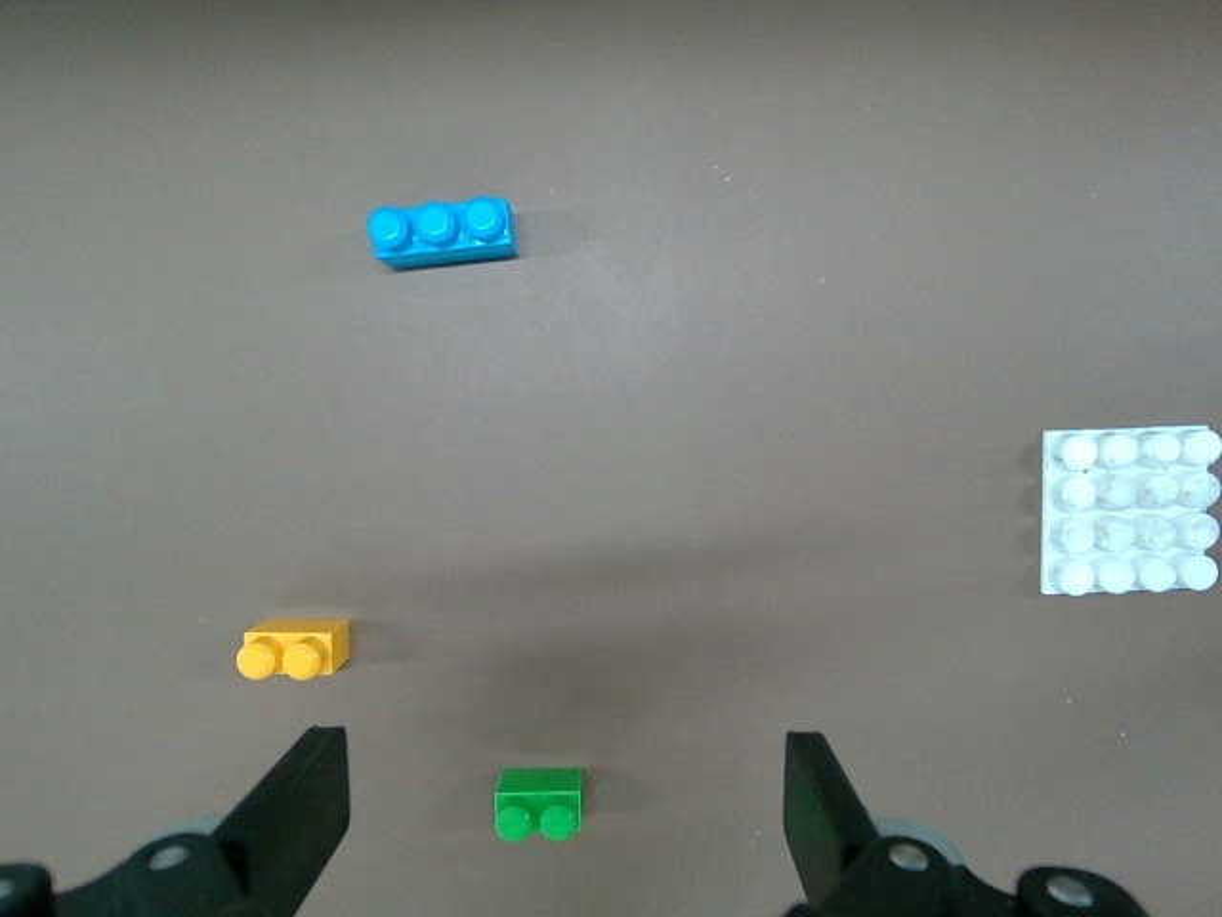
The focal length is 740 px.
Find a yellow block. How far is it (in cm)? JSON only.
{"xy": [296, 652], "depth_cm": 51.0}
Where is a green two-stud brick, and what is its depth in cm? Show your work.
Pixel: (543, 803)
Edge pixels: (493, 805), (581, 805)
Span in the image = 581 - 493 = 88 px
Actual span ~ 6.3 cm
Depth = focal length * actual span / span in the image = 740 * 6.3 / 88 = 53.0 cm
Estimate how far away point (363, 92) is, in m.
0.529
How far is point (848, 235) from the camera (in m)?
0.547
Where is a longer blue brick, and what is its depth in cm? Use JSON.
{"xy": [442, 234], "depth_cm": 49.0}
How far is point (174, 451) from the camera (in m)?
0.547
